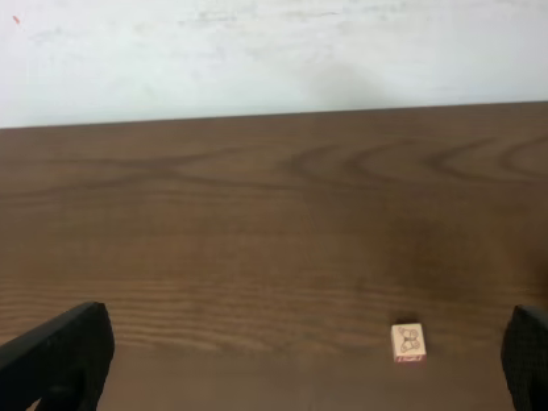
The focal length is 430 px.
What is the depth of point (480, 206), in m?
0.541
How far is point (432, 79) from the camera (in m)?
0.642
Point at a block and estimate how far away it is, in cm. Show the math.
Pixel: (407, 332)
Opposite edges: (407, 325), (410, 361)
Size in pixels = sqrt((410 - 407)**2 + (361 - 325)**2) = 36 px
Physical size ~ 3.6 cm
Distance from the camera = focal length * physical size / size in pixels = 430 * 3.6 / 36 = 43.0 cm
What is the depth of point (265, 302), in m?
0.503
